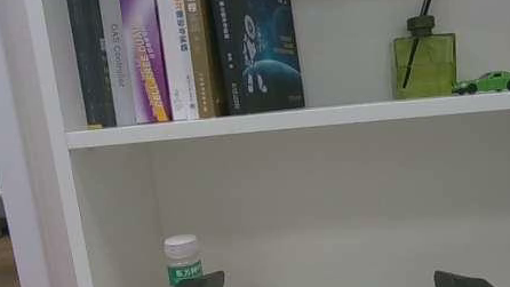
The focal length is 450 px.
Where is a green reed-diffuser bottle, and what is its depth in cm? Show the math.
Location: (425, 66)
Edges: (395, 57), (455, 56)
Apparent size = √((455 - 395)² + (57 - 56)²) = 60 px
Actual size ≈ 8.7 cm
Distance from the camera = focal length × actual size / apparent size = 450 × 8.7 / 60 = 65.2 cm
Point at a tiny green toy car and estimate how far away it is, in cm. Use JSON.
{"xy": [496, 81], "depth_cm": 50.6}
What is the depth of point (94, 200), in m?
0.533
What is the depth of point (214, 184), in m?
0.735
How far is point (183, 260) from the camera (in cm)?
53.6
